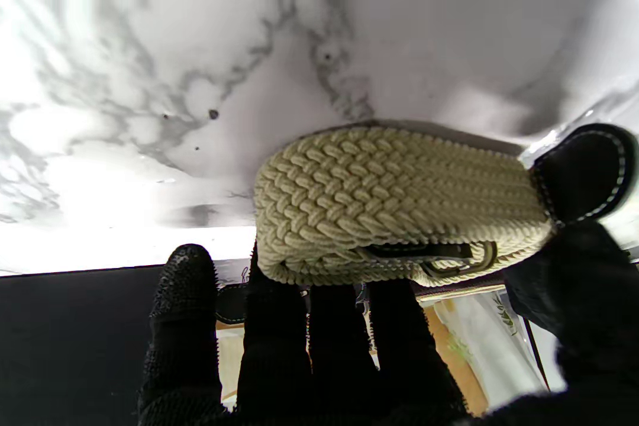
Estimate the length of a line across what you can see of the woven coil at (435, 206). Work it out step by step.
Real span ≈ 8.0 cm
Endpoints: (255, 205), (543, 208)
Apparent span = √((543 - 255)² + (208 - 205)²) = 288 px
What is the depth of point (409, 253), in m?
0.084
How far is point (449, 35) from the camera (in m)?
0.068
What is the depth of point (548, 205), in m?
0.092
